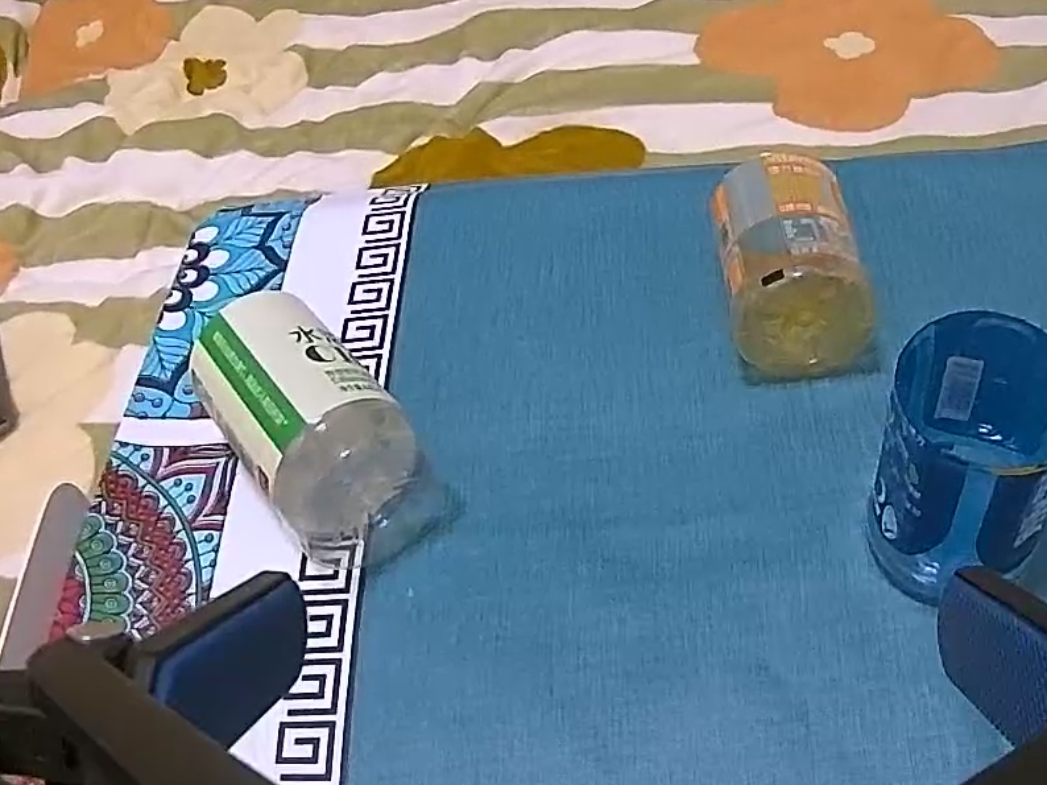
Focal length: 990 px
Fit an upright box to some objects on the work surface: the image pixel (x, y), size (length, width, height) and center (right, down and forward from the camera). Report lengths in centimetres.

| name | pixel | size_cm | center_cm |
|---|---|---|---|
| clear bottle with green label | [332, 450] | [8.8, 5.6, 6.2] | [-8.6, 1.4, 37.8] |
| clear jar with orange label | [798, 288] | [7.4, 5.4, 5.9] | [10.7, -4.7, 39.3] |

